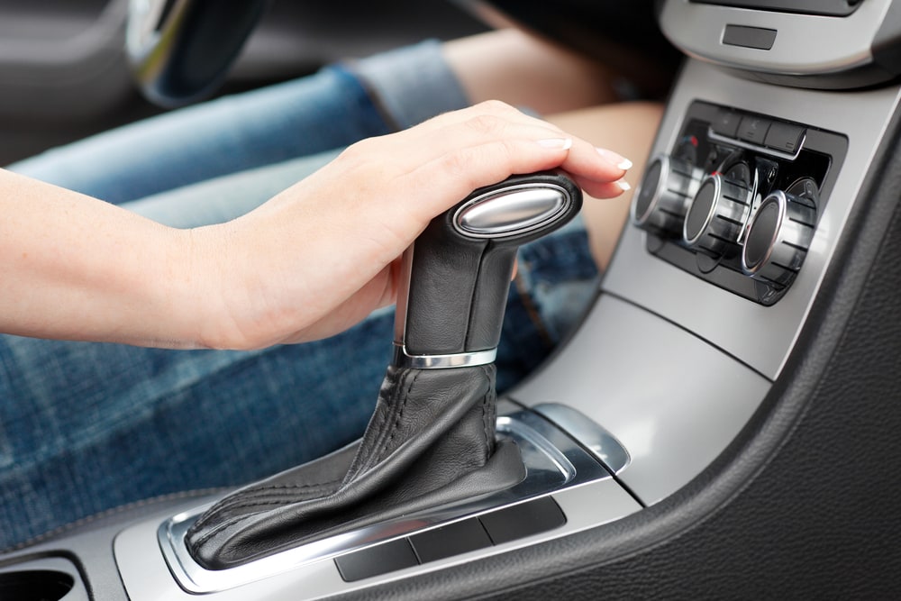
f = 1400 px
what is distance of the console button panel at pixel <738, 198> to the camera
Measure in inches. It's roughly 25.1 in from the lens.
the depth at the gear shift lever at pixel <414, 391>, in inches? I'd estimate 24.0 in.
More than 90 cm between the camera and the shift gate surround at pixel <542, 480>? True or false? False.
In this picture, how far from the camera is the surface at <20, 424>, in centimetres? That's 71.5 cm.
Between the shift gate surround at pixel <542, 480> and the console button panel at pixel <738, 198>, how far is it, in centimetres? Estimated: 15.6 cm.
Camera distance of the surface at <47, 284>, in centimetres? It's roughly 58.2 cm from the lens.
